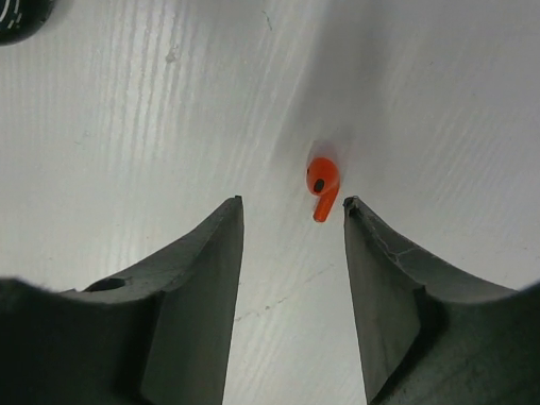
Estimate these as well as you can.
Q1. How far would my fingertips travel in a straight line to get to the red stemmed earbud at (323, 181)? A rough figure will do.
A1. 3 centimetres

